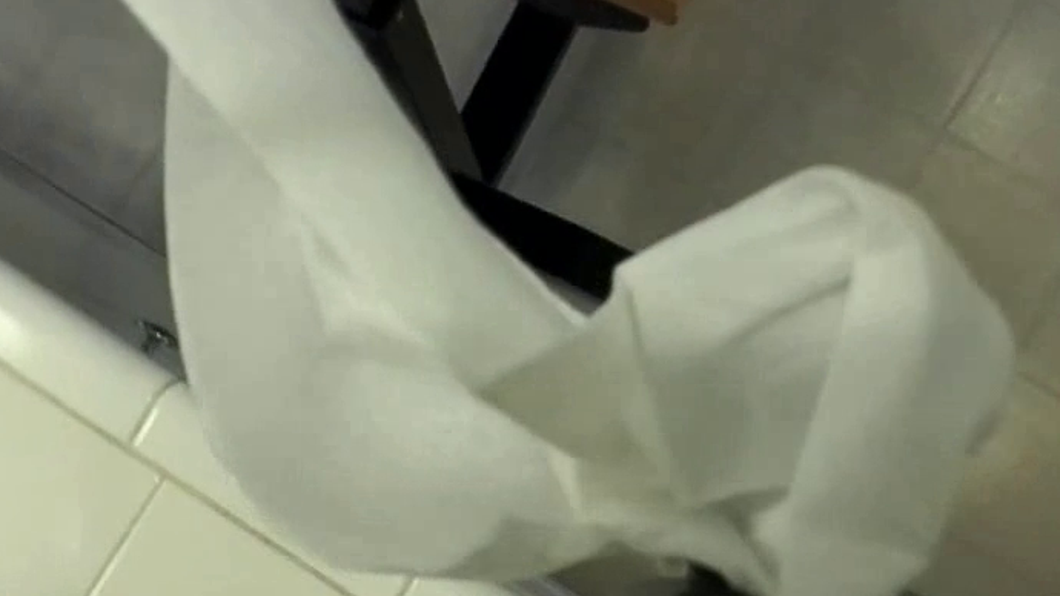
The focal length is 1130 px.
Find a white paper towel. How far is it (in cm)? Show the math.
Pixel: (478, 433)
Opposite edges: (166, 165), (939, 531)
Apparent size = sqrt((939 - 166)^2 + (531 - 165)^2) = 855 px
Actual size: about 11.4 cm
Distance = focal length * actual size / apparent size = 1130 * 11.4 / 855 = 15.1 cm
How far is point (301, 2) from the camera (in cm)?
15.2
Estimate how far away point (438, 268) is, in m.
0.157
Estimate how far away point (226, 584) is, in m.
0.544
